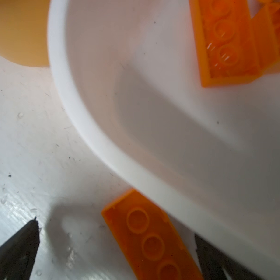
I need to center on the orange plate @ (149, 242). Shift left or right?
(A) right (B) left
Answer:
(A)
